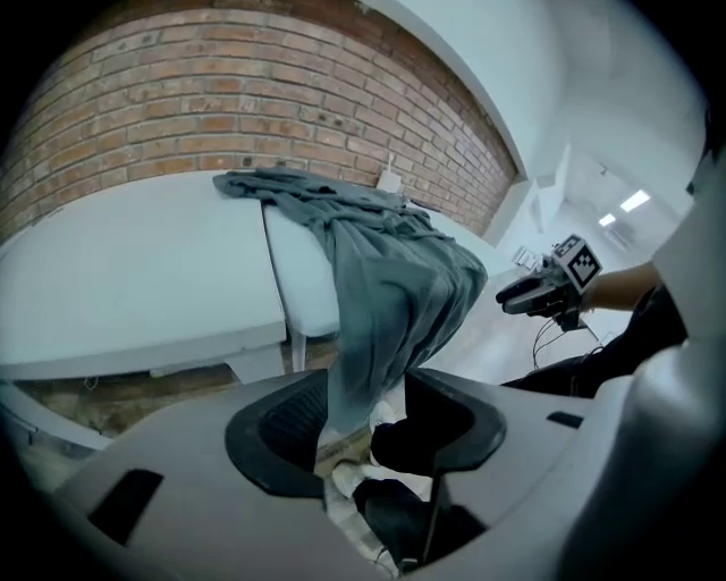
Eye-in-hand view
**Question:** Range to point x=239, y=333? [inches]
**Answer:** 3 in.

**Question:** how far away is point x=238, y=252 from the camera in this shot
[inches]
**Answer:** 5 in.

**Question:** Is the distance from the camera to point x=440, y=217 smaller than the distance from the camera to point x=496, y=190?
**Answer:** Yes.

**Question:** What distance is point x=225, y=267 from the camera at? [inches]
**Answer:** 4 in.

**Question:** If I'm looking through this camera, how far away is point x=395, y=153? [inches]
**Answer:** 25 in.

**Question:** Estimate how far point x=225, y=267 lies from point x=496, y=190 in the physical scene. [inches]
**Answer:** 76 in.

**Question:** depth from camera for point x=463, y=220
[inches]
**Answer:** 50 in.

